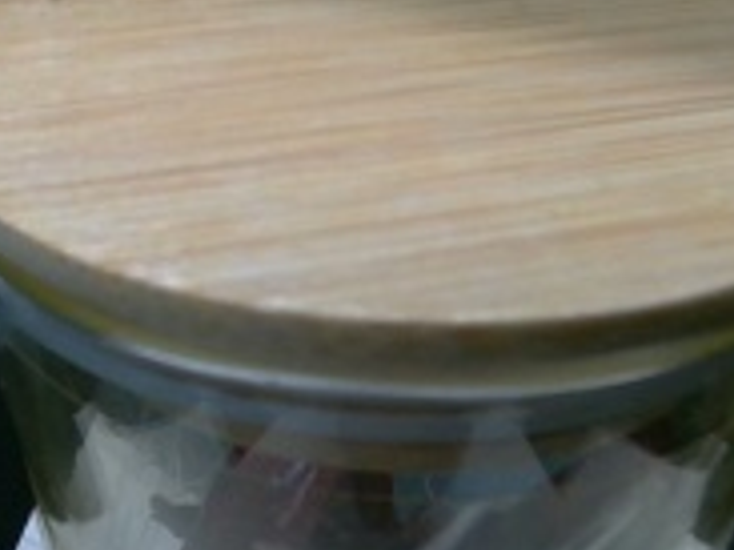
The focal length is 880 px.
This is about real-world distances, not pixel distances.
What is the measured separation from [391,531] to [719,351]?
21 mm

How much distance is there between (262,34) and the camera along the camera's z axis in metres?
0.062

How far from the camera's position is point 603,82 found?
59 millimetres

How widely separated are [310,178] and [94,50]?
21 mm

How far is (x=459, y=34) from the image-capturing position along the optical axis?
0.063 m

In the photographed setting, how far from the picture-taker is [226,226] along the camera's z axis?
1.83 inches

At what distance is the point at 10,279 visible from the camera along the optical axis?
0.049 metres

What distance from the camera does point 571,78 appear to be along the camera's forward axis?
0.060m

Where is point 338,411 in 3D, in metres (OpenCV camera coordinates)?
(-0.002, 0.007, 0.046)

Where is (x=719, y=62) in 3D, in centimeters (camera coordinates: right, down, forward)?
(2.4, -1.5, 6.2)

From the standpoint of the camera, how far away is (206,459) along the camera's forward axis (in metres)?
0.050

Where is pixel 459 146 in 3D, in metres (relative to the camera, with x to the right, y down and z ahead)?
(0.005, -0.008, 0.053)

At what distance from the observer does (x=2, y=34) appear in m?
0.061

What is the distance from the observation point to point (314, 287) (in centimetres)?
4.4
